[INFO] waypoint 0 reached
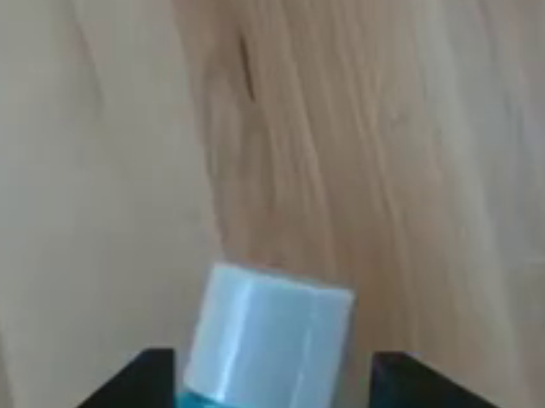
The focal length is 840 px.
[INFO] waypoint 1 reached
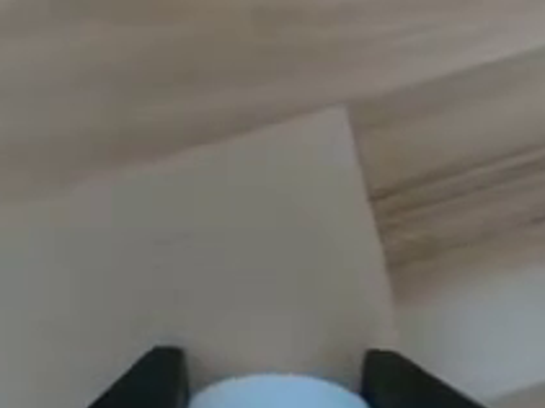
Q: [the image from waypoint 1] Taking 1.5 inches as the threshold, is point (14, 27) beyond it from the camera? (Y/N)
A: Y
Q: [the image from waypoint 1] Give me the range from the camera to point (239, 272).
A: about 3.7 inches
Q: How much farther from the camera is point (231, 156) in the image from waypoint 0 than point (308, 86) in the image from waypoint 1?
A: 2.0 inches
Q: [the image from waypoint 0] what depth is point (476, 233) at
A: about 5.4 inches
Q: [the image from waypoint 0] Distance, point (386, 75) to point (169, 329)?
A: about 2.2 inches
